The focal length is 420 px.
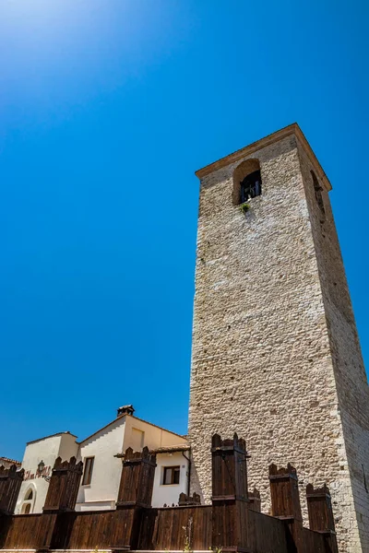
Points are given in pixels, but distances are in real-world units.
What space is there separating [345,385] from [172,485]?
5525 mm

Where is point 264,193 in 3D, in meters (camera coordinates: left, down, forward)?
(-3.01, -3.15, 15.83)

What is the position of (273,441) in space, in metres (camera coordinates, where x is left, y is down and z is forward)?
(-2.30, 4.28, 10.84)

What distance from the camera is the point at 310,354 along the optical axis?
37.6 feet

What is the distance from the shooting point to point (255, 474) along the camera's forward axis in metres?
10.7

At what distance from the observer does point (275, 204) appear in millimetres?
15180

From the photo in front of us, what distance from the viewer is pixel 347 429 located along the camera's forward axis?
10.2m

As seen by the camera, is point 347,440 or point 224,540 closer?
point 224,540

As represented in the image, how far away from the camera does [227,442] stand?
6.07 m

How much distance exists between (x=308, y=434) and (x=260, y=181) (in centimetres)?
1028

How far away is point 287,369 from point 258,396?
3.65ft

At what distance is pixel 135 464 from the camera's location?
6.36m

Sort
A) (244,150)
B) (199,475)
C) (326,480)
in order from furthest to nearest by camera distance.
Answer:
1. (244,150)
2. (199,475)
3. (326,480)

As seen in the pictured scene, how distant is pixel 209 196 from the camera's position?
17750mm

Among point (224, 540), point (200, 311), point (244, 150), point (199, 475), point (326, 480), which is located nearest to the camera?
point (224, 540)

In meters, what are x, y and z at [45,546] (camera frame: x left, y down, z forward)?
(2.13, 4.14, 6.44)

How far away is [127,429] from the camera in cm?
1483

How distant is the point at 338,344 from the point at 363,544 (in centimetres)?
494

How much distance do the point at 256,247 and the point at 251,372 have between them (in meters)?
4.55

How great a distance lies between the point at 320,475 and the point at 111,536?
575 centimetres

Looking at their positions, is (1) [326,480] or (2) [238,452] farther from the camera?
(1) [326,480]

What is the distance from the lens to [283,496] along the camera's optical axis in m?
7.44

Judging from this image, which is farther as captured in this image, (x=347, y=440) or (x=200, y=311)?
(x=200, y=311)
